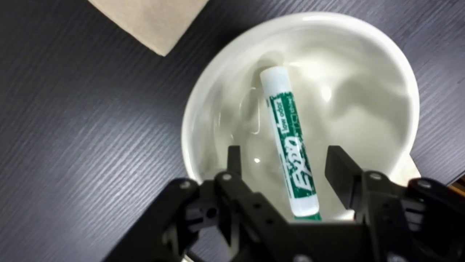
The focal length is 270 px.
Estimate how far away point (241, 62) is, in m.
0.148
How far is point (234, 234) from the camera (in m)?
0.105
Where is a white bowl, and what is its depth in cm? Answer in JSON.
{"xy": [356, 88], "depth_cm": 16.7}
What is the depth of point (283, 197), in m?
0.191
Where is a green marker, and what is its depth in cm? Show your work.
Pixel: (275, 75)
Edge pixels: (276, 144), (302, 138)
Span in the image = sqrt((302 - 276)**2 + (144 - 138)**2) = 27 px
Actual span ~ 1.6 cm
Distance from the camera = focal length * actual span / span in the image = 270 * 1.6 / 27 = 16.0 cm
